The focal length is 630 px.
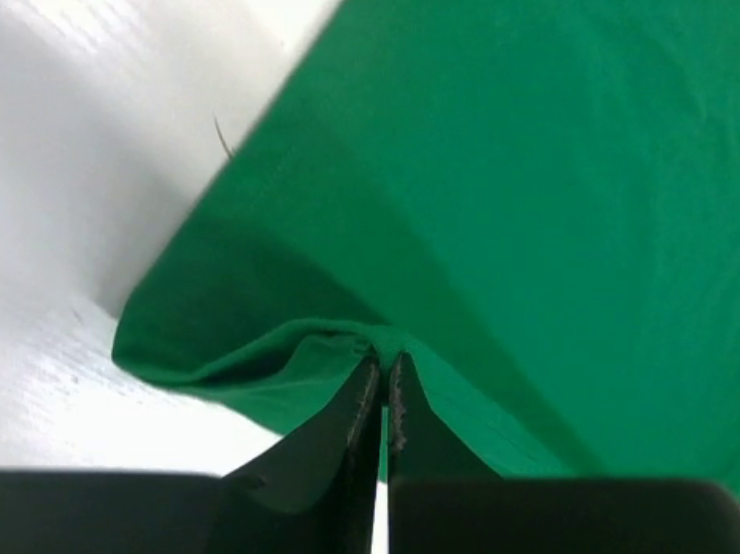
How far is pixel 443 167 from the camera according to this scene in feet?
0.766

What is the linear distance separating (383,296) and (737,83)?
8.60 inches

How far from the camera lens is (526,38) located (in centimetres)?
22.9

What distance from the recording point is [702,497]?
0.032m

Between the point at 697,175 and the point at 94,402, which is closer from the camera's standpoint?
the point at 94,402

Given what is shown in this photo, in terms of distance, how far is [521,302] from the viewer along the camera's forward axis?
0.944 ft

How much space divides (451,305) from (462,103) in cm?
8.4

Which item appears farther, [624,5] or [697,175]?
[697,175]

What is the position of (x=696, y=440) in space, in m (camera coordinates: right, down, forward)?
(0.254, 0.127, 0.464)

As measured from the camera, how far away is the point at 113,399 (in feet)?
0.684

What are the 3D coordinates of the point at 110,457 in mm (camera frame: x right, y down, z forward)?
(-88, 62, 216)

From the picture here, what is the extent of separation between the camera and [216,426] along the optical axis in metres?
0.233

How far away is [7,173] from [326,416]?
119 millimetres

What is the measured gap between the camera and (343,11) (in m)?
0.193

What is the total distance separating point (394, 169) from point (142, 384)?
113 mm

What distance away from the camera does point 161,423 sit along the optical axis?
0.725 feet

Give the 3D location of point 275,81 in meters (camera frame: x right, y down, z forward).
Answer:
(-0.028, -0.059, 0.192)

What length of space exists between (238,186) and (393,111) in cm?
5.8

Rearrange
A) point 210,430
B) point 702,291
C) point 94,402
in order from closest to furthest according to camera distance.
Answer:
point 94,402 → point 210,430 → point 702,291

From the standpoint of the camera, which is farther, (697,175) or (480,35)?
(697,175)

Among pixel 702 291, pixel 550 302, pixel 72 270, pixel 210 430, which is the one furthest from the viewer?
pixel 702 291

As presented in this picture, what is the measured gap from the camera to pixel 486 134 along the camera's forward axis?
0.238 m

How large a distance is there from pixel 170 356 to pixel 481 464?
151mm
